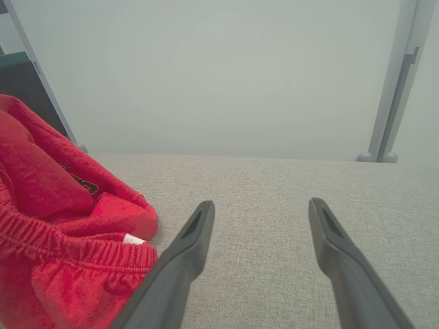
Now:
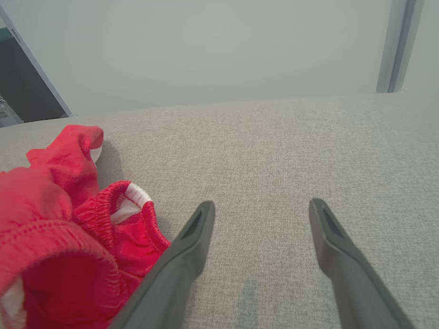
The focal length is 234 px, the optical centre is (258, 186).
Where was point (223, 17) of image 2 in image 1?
[235, 77]
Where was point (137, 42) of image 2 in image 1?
[153, 88]
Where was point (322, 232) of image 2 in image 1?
on the gripper
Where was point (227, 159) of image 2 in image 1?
[234, 223]
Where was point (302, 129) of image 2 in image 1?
[303, 198]
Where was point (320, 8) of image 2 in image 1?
[322, 79]
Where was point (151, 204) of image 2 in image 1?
hidden
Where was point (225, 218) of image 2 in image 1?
[231, 288]
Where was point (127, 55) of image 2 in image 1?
[141, 98]
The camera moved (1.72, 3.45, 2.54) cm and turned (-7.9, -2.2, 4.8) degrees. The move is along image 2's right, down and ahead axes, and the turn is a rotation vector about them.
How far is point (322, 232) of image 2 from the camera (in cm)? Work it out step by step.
Same point in image 1: it moves with the camera, so can't triangulate
Depth ≈ 8.6 cm
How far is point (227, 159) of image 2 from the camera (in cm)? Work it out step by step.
Same point in image 1: (234, 223)
Lens distortion: small
Corrected for the turn = (234, 223) rotated by (7.9, 2.2, -4.8) degrees = (245, 192)
Parallax in y = 192 - 159 = 33 px
Pixels from centre = 192 - 186 = 6 px
Depth = (focal length × move down - pixels from centre × move ahead) / parallax = (234 × 3.45 - 6 × 2.54) / 33 = (807.3 - 15.24) / 33 = 792.06 / 33 = 24.0 cm
